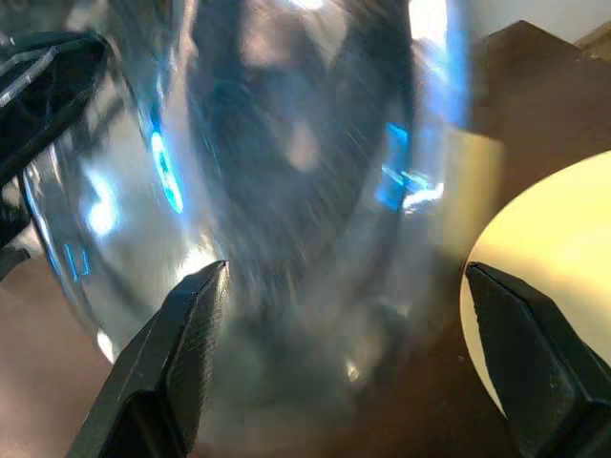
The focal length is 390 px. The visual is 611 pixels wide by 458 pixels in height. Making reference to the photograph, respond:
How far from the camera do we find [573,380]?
66 millimetres

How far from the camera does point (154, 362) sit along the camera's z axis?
0.229 ft

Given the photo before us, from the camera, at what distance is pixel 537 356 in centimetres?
7.6

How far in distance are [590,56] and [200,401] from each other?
0.423 m

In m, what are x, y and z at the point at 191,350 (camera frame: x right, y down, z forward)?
(-0.024, 0.026, 0.078)

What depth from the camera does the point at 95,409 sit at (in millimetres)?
63

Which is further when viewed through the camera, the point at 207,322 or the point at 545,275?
the point at 545,275

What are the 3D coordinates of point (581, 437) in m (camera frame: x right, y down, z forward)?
(0.047, 0.036, 0.066)

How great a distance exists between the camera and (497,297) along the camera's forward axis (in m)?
0.092

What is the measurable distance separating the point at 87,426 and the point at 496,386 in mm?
86

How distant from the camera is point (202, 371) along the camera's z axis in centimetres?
8.3

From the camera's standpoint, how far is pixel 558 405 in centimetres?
6.9

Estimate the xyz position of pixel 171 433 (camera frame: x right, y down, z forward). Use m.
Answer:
(-0.025, 0.038, 0.070)

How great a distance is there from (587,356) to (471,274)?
0.127 feet

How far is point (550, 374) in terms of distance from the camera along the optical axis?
7.2 cm

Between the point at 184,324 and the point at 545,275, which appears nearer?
the point at 184,324

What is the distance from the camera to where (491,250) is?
226 millimetres
